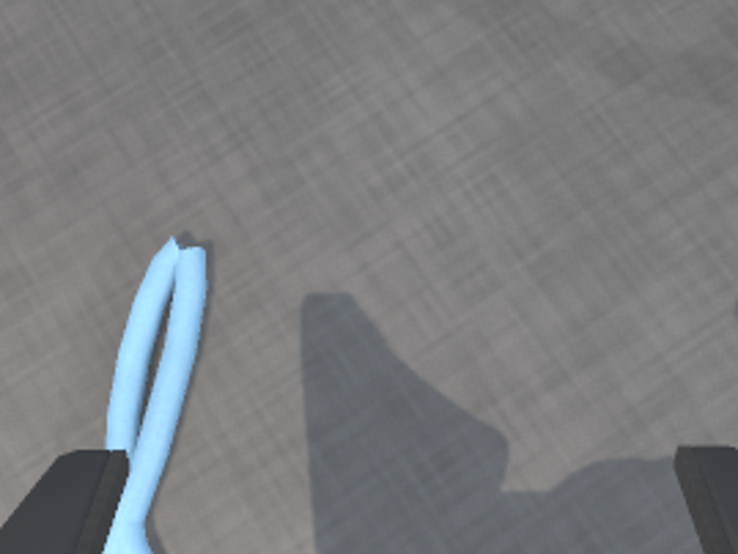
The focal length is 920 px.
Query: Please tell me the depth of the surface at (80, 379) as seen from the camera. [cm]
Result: About 20.6 centimeters
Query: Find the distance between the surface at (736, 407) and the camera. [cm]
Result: About 19.3 centimeters
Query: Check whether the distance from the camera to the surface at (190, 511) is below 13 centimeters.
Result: No
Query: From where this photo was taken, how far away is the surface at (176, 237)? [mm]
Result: About 214 millimeters
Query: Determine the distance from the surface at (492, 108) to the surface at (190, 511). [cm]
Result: About 11.4 centimeters
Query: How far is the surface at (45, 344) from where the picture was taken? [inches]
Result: About 8.2 inches
